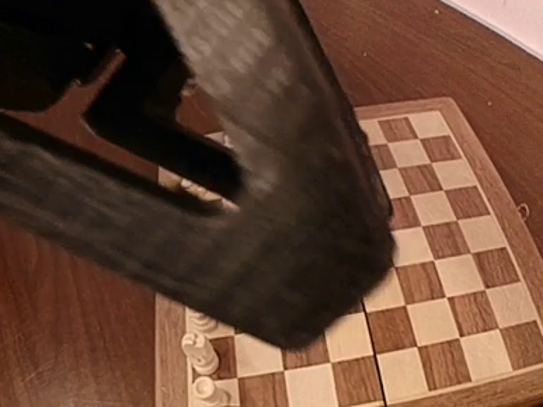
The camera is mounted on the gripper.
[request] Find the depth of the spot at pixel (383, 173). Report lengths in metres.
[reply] 0.384 m
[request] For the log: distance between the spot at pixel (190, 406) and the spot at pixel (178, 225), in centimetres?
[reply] 26.6 cm
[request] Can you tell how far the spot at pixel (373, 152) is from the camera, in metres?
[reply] 0.401 m
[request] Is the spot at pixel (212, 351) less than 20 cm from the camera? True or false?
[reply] false
